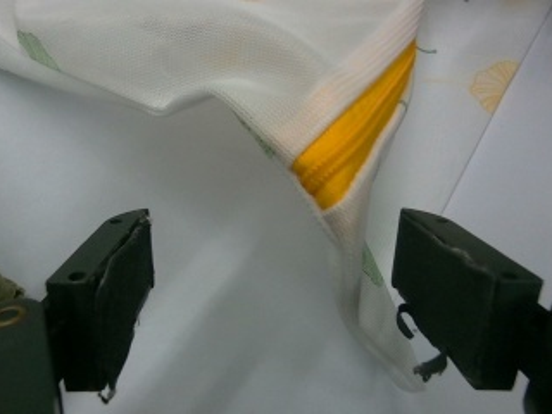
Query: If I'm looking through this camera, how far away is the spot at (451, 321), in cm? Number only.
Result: 8.0
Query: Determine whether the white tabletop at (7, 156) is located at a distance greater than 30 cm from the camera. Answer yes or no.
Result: no
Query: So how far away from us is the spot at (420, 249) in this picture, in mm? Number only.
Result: 91
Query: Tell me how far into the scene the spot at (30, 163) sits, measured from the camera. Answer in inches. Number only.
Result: 6.4
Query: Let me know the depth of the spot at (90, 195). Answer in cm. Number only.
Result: 15.9
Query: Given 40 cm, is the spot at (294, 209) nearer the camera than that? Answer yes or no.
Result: yes
